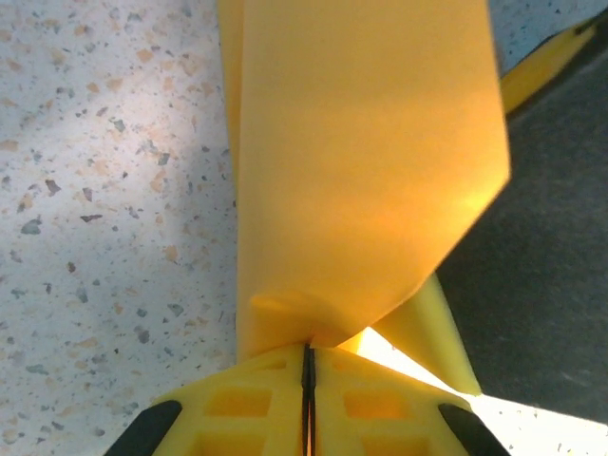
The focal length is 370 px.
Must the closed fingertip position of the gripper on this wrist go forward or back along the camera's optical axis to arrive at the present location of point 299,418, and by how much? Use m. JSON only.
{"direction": "back", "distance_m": 0.034}

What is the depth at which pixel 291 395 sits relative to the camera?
6.5 cm

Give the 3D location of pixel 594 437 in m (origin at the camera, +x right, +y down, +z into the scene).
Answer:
(0.103, 0.074, 0.130)

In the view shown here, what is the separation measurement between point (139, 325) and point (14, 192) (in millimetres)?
40

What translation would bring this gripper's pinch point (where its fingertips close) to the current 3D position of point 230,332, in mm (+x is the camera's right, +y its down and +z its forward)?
(-20, -8, 1)

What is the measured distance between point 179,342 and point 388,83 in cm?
7.7

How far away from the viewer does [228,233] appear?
91 millimetres

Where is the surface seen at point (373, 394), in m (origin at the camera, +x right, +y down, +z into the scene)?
(0.013, 0.031, 0.069)

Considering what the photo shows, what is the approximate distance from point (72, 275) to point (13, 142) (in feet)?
0.102

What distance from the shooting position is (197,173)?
0.088 metres

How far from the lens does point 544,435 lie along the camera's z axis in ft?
0.409

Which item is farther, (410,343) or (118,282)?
(118,282)

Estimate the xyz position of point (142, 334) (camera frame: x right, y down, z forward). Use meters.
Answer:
(-0.039, 0.026, 0.089)

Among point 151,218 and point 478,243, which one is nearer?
point 478,243

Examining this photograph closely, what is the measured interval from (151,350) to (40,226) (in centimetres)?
3.8

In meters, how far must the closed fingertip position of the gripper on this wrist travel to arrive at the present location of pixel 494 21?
0.107

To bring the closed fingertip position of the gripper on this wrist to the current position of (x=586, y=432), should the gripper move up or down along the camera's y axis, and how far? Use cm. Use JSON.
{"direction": "down", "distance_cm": 3.8}

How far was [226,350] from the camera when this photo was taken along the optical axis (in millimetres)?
94

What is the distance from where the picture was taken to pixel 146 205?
8.6cm

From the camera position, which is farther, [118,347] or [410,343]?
[118,347]

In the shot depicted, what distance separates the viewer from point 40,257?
8.2cm

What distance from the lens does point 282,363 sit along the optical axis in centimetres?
7.8

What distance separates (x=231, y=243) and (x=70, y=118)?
0.147 feet

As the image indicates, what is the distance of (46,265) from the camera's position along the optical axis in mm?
82

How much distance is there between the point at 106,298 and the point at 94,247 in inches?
0.49
